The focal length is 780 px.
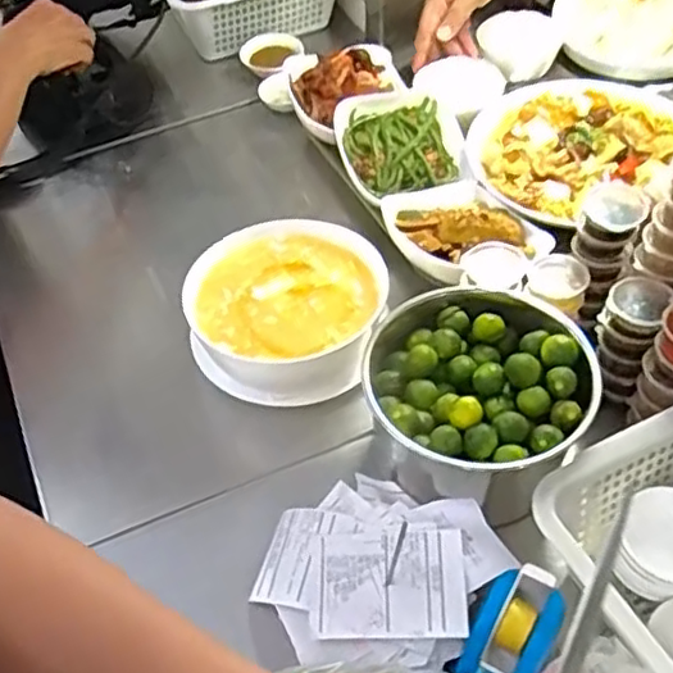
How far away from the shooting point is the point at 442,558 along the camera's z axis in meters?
0.57

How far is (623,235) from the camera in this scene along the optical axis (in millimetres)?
680

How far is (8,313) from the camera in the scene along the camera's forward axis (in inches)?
38.12

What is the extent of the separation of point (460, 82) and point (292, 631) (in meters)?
0.67

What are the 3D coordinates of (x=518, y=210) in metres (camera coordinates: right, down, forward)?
(0.192, -0.132, 0.846)

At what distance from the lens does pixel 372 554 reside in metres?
0.58

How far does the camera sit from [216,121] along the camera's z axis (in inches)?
41.87

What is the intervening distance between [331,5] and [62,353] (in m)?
0.61

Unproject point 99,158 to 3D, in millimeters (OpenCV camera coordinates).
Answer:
(-315, -236, 1029)

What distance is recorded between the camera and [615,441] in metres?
0.58

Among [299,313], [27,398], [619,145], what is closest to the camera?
[299,313]

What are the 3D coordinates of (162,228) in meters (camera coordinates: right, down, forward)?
(-0.229, -0.141, 1.016)

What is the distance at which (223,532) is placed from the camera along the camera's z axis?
64.9cm

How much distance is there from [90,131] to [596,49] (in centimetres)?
65.2

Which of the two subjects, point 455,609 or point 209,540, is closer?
point 455,609

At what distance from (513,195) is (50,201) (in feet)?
1.89

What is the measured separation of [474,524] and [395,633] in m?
0.10

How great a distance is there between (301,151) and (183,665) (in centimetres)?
76.7

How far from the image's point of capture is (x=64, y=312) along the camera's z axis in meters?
0.99

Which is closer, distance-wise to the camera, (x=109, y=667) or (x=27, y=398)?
(x=109, y=667)

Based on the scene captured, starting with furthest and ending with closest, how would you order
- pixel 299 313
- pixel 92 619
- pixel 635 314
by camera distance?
1. pixel 299 313
2. pixel 635 314
3. pixel 92 619

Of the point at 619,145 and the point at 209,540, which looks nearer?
the point at 209,540

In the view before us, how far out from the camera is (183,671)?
39.0cm
